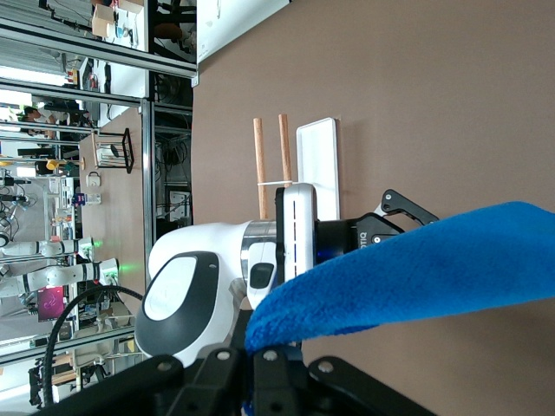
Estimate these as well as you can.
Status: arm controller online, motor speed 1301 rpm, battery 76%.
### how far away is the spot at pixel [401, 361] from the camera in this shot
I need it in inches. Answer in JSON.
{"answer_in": 21.6}

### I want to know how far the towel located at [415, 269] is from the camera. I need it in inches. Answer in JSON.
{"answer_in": 5.2}

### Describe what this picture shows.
A gripper holds a blue cloth above a plain brown surface, with a white robot arm part, two wooden sticks and a busy lab-like area with metal framing also in view.

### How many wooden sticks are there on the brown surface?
There are two wooden sticks.

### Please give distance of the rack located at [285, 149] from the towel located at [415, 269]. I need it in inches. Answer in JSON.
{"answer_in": 19.9}

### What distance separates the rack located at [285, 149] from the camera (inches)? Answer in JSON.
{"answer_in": 24.3}

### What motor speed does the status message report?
1301 rpm

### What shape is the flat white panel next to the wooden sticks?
It is rectangular.

